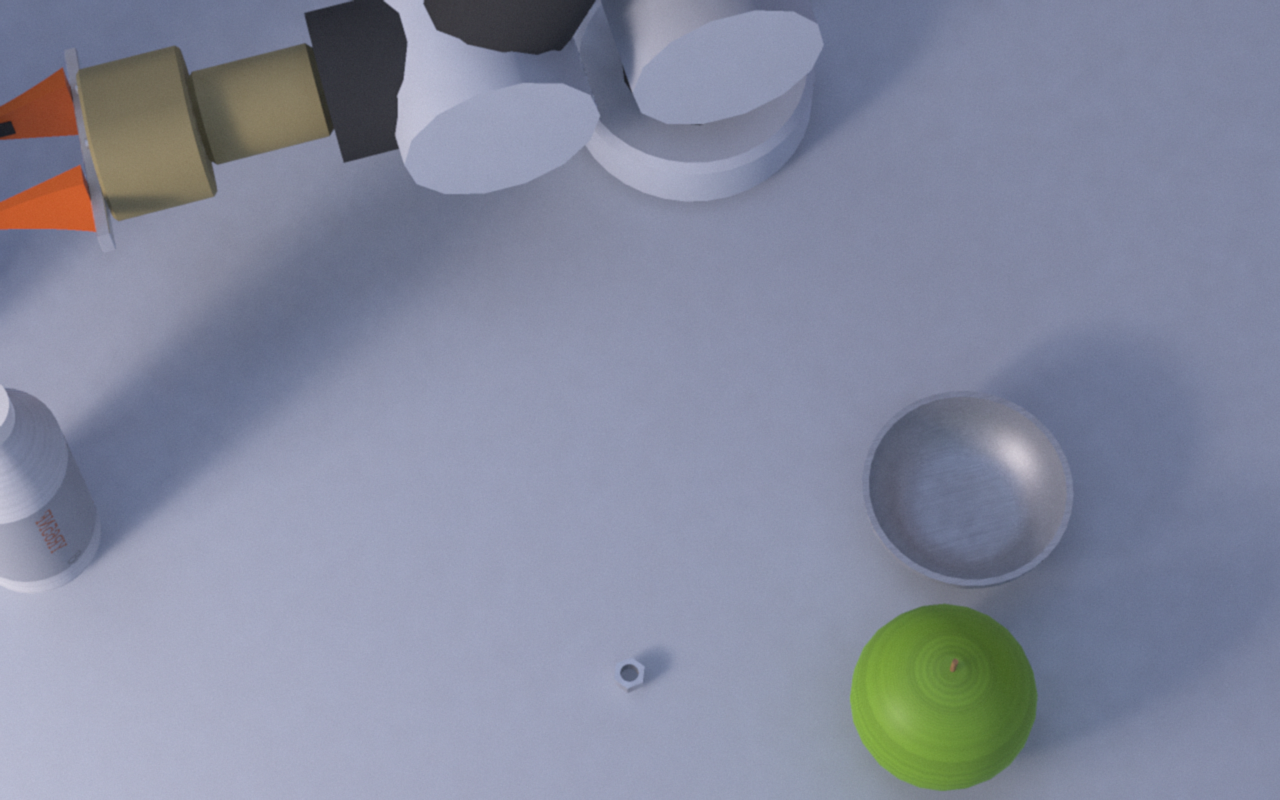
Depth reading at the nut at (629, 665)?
125 centimeters
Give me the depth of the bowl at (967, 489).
128 centimeters
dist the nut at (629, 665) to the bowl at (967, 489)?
18 centimeters
